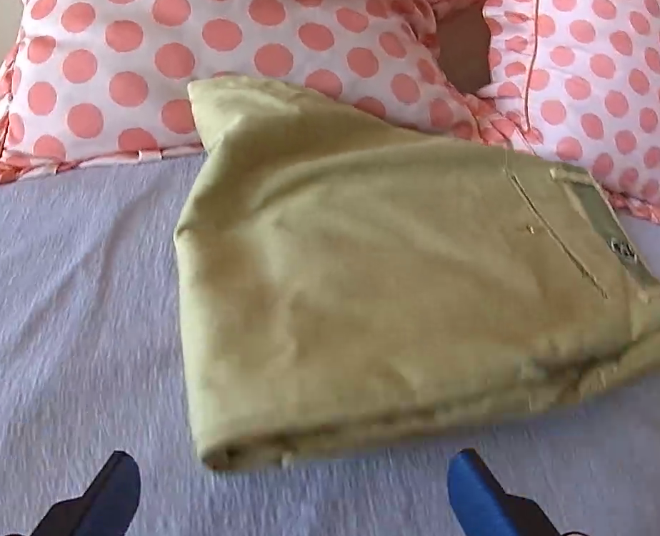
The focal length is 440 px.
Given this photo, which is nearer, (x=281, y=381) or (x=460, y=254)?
(x=281, y=381)

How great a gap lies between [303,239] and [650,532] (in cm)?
21.9

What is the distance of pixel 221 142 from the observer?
0.226 m

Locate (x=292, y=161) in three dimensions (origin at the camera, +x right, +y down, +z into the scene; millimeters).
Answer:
(-21, -63, 253)

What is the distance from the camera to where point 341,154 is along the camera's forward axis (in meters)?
0.264

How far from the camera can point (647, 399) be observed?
0.194 meters

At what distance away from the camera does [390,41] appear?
337 mm

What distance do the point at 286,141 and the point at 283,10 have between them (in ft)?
0.441

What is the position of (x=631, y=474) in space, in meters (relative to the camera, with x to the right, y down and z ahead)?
(0.145, 0.088, 0.154)

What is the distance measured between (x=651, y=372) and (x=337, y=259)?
203mm

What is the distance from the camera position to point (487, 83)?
0.458 meters

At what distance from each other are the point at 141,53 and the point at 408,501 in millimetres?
313

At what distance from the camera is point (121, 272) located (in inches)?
7.99

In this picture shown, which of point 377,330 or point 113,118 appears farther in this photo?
point 113,118

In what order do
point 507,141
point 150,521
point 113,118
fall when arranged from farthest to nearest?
point 507,141 > point 113,118 > point 150,521

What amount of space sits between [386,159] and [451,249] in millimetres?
81

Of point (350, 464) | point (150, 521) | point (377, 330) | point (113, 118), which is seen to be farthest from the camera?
point (113, 118)

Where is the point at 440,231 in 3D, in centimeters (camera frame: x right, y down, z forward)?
(6.0, -2.1, 23.5)

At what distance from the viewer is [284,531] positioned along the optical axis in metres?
0.121

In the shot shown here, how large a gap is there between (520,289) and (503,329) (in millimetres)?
40

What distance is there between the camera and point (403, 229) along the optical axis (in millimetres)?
233

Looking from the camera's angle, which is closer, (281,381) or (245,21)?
(281,381)

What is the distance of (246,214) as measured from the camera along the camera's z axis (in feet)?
0.757
